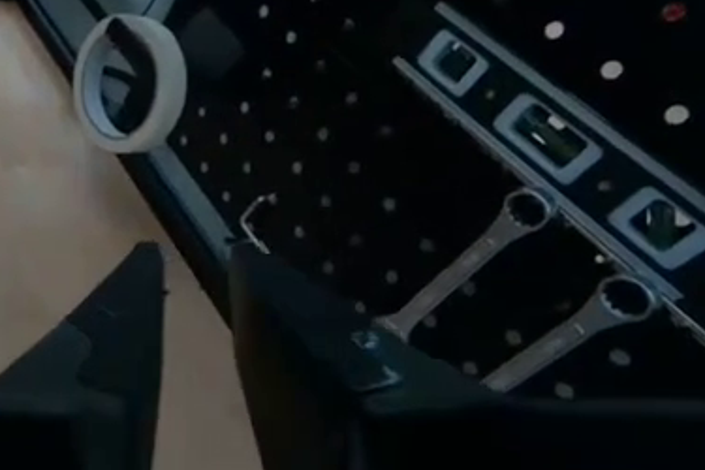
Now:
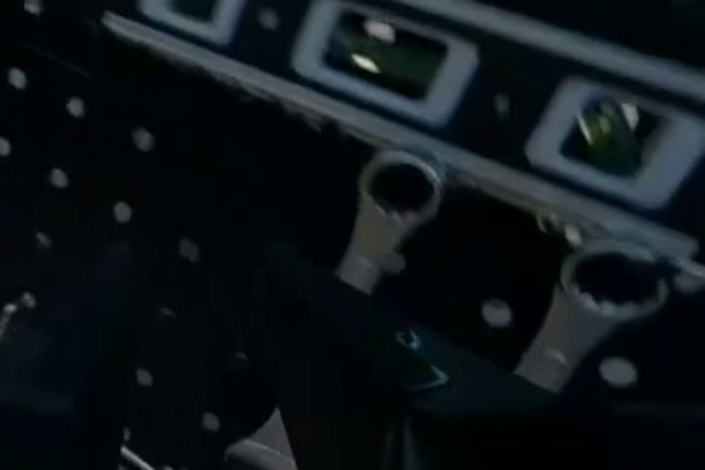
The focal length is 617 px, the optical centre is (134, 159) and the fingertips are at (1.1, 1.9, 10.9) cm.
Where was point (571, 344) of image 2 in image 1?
[590, 325]
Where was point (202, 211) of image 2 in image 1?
[404, 184]
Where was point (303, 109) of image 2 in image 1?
[490, 149]
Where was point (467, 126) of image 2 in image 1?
[578, 190]
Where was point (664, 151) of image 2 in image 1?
[686, 242]
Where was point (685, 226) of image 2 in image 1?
[680, 286]
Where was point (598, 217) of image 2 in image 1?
[633, 264]
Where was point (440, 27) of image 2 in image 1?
[588, 134]
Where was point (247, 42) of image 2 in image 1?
[471, 100]
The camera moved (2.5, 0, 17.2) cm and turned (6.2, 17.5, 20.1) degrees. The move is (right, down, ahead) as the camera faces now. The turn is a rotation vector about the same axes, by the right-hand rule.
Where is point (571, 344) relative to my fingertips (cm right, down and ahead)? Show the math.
Same point in image 1: (590, 325)
Lens distortion: small
With the camera's turn undone = (590, 325) rotated by (-6.2, -17.5, -20.1) degrees = (388, 249)
Disparity in x = 388 - 571 = -183 px
Pixels from centre = 388 - 134 = 254 px
Depth = (focal length * move right - pixels from centre * move ahead) / disparity = (617 * 2.5 - 254 * 17.2) / (-183) = (1542.5 - 4368.8) / (-183) = -2826.3 / (-183) = 15.4 cm
Right of the camera = (x - centre x) * depth / focal length = (571 - 134) * 15.4 / 617 = 10.9 cm
Down from the camera = (y - centre y) * depth / focal length = (344 - 159) * 15.4 / 617 = 4.6 cm
From the fingertips = (right, down, depth) - fingertips = (10.9, 4.6, 15.4) - (1.1, 1.9, 10.9) = (9.8, 2.7, 4.5) cm
Between the fingers? no
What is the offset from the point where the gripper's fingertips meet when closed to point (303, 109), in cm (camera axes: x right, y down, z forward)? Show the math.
Same point in image 1: (490, 149)
Lens distortion: too large to triangulate
Depth ≈ 18.0 cm
Right of the camera = (x - centre x) * depth / focal length = (303 - 134) * 18.0 / 617 = 4.9 cm
Down from the camera = (y - centre y) * depth / focal length = (109 - 159) * 18.0 / 617 = -1.5 cm
From the fingertips = (right, down, depth) - fingertips = (4.9, -1.5, 18.0) - (1.1, 1.9, 10.9) = (3.8, -3.4, 7.1) cm
Between the fingers? no
